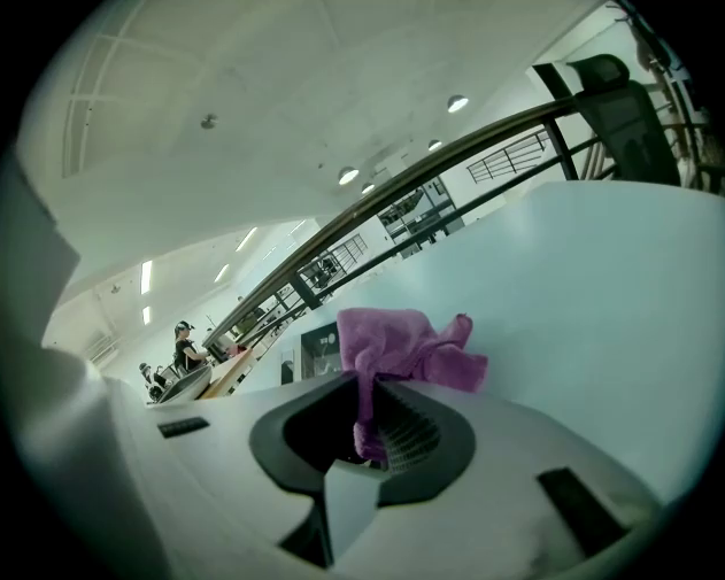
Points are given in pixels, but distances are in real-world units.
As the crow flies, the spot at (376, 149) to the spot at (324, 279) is 428 centimetres.
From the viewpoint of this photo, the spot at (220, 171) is 198 centimetres away.
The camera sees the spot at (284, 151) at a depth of 269 centimetres.
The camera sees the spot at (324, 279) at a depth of 426 centimetres.
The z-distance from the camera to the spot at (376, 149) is 444 centimetres.
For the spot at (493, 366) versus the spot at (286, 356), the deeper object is the spot at (286, 356).
